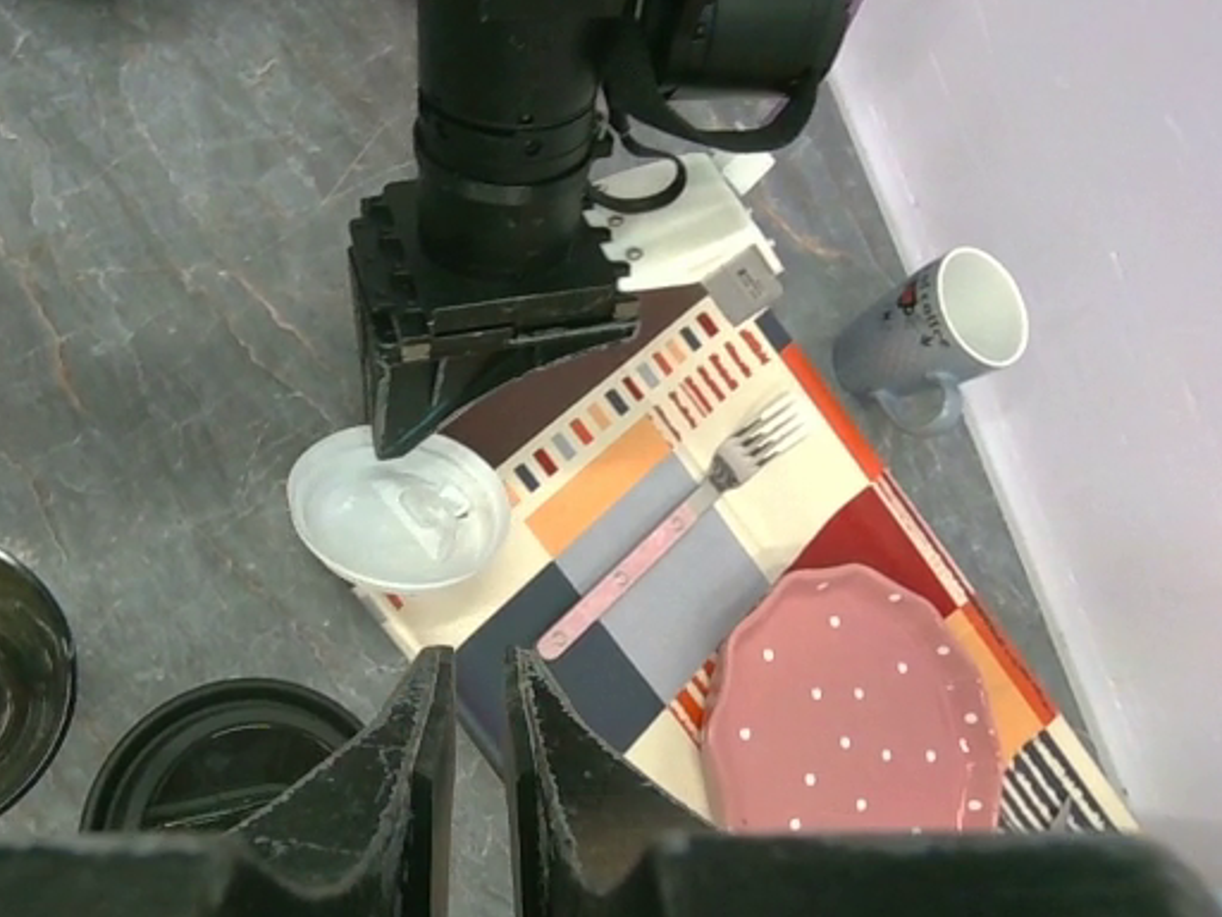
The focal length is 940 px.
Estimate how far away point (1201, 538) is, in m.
0.54
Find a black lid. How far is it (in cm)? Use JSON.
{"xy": [223, 748], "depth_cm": 25.2}
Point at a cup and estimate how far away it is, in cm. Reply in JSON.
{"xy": [951, 330], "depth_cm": 48.3}
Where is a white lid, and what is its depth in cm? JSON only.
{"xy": [409, 526], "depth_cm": 40.9}
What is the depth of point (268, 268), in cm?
42.7
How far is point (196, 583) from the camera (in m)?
0.38
